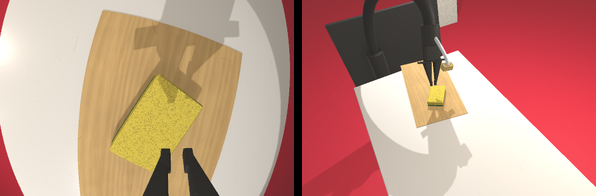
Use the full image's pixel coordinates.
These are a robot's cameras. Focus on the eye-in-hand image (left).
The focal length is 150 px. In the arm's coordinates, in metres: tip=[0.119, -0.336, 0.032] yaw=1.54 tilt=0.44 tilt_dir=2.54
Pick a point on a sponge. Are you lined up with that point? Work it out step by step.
Sponge: at (155, 123)
Going straight down, the gripper lands at: (163, 133)
Gap right in the picture ≈ -0.008 m
Gap up in the picture ≈ 0.012 m
Picture right, in the arm's axes = (cos(yaw), sin(yaw)) = (cos(1.54), sin(1.54)) = (0.031, 1.000)
Picture up, in the arm's axes = (-sin(yaw), cos(yaw)) = (-1.000, 0.031)
Move = gap right · picture right + gap up · picture up = -0.008 · (0.031, 1.000) + 0.012 · (-1.000, 0.031) = (-0.012, -0.008) m
Goal = tip + move = (0.119, -0.336) + (-0.012, -0.008) = (0.107, -0.344) m
Distance to move = √((-0.012)² + (-0.008)²) = 0.014 m
Lined up (within 0.02 m)? 0.014 < 0.02, so yes
